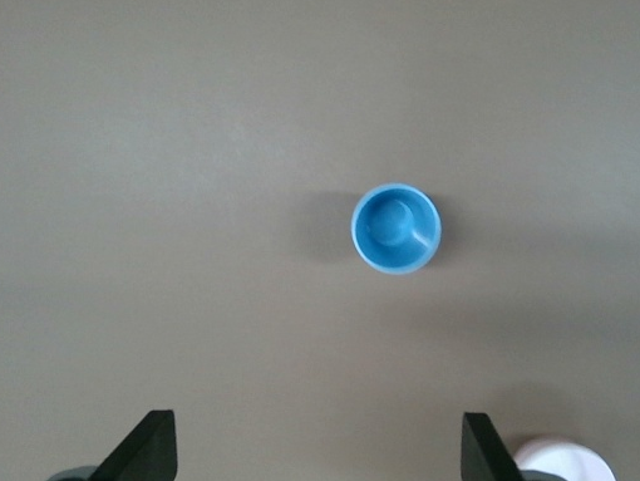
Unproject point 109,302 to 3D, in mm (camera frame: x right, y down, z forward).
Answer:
(-255, 75, 603)

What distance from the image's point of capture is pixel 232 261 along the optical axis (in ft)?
1.913

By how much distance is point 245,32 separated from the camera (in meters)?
0.556

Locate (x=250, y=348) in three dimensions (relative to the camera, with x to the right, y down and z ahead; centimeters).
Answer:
(-8.4, 13.1, 59.2)

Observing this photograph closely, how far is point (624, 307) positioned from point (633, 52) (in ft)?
0.940

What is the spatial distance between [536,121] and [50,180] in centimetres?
56.7

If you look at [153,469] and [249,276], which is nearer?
[153,469]

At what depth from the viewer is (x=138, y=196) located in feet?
1.923

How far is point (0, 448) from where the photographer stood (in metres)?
0.638

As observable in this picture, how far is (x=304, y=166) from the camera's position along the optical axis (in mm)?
564

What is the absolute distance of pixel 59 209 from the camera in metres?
0.597

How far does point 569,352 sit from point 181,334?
0.467 meters

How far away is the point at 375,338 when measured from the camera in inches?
22.71

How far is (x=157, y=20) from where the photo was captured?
564 millimetres

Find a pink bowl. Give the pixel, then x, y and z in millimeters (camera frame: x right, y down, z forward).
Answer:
(566, 471), at (303, 284, 567)

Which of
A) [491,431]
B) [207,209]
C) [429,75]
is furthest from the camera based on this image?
[207,209]

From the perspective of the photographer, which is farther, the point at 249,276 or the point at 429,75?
the point at 249,276

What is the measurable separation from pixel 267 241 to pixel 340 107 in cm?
17.5
